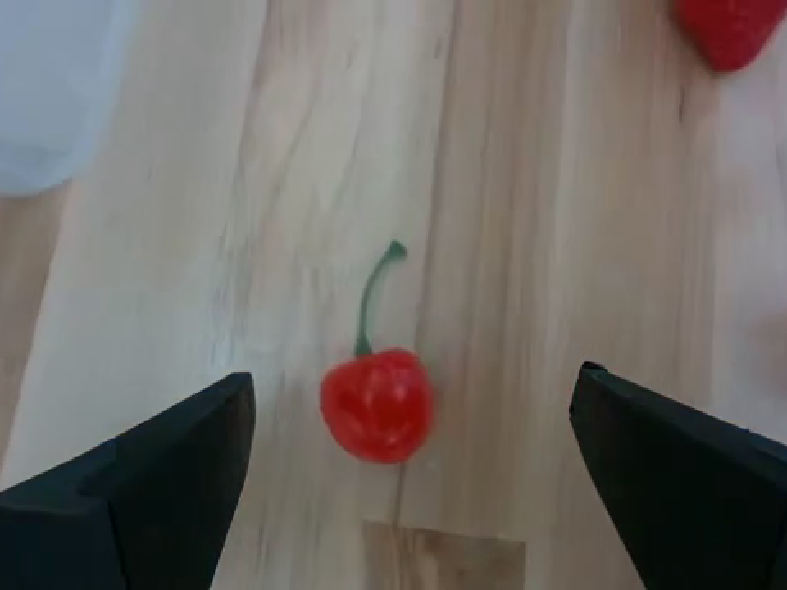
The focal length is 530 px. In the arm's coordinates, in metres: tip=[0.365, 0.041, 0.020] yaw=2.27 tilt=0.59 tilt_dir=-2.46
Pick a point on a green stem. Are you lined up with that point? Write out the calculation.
Green stem: pixel (364, 312)
Spot straight below the gripper: (406, 395)
Error right in the image ≈ -0.009 m
Error up in the image ≈ 0.022 m
Image right, in the arm's axes = (cos(yaw), sin(yaw)) = (cos(2.27), sin(2.27)) = (-0.644, 0.765)
Image up, in the arm's axes = (-sin(yaw), cos(yaw)) = (-0.765, -0.644)
Move = error right * image right + error up * image up = -0.009 * (-0.644, 0.765) + 0.022 * (-0.765, -0.644) = (-0.011, -0.021) m
Target = tip + move = (0.365, 0.041) + (-0.011, -0.021) = (0.354, 0.020) m
Distance to move = sqrt((-0.011)^2 + (-0.021)^2) = 0.024 m
Lined up (within 0.02 m)? 0.024 >= 0.02, so no
